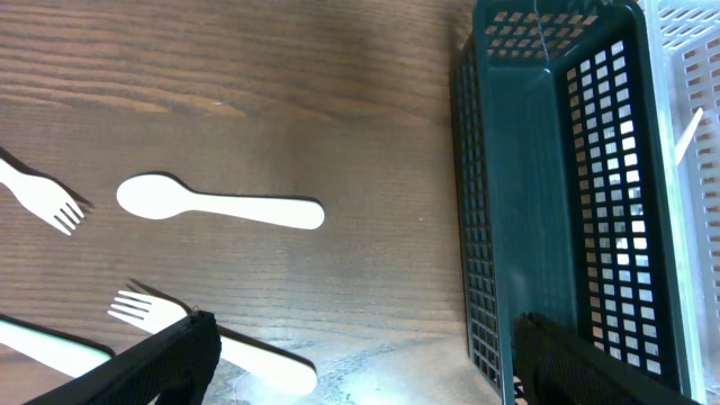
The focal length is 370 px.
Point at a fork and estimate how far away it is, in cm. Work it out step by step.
Position in the image: (41, 195)
Edge pixels: (28, 208), (48, 178)
Apparent span = √((48 − 28)² + (208 − 178)²) = 36 px
Physical span ≈ 2.6 cm
Distance from the camera = focal length × physical span ÷ apparent span = 370 × 2.6 ÷ 36 = 26.7 cm
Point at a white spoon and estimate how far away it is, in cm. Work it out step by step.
Position in the image: (153, 197)
Edge pixels: (117, 194), (322, 207)
Apparent span = √((322 − 117)² + (207 − 194)²) = 205 px
Physical span ≈ 16.0 cm
Distance from the camera = focal length × physical span ÷ apparent span = 370 × 16.0 ÷ 205 = 28.9 cm
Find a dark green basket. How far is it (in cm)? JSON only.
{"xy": [568, 260], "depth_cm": 32.2}
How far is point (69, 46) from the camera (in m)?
0.288
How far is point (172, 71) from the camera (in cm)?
29.7
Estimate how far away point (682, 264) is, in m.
0.243
